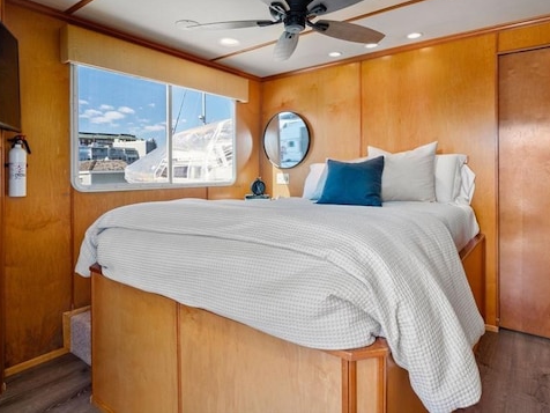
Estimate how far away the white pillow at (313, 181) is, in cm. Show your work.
Endpoints: (320, 162), (308, 199)
Physical size ≈ 37.2 cm
Apparent size = √((320 - 308)² + (199 - 162)²) = 39 px
Focal length ≈ 350 px
Depth = focal length × physical size / apparent size = 350 × 37.2 / 39 = 333.8 cm
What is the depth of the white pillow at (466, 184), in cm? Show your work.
Endpoints: (467, 164), (460, 204)
Physical size ≈ 32.7 cm
Apparent size = √((467 - 460)² + (204 - 164)²) = 41 px
Depth = focal length × physical size / apparent size = 350 × 32.7 / 41 = 279.1 cm
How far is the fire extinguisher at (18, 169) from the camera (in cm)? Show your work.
Endpoints: (20, 134), (15, 197)
Physical size ≈ 39.6 cm
Apparent size = √((20 - 15)² + (197 - 134)²) = 63 px
Depth = focal length × physical size / apparent size = 350 × 39.6 / 63 = 220.0 cm
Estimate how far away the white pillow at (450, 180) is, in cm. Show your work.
Endpoints: (450, 153), (450, 202)
Physical size ≈ 38.4 cm
Apparent size = 202 - 153 = 49 px
Depth = focal length × physical size / apparent size = 350 × 38.4 / 49 = 274.3 cm
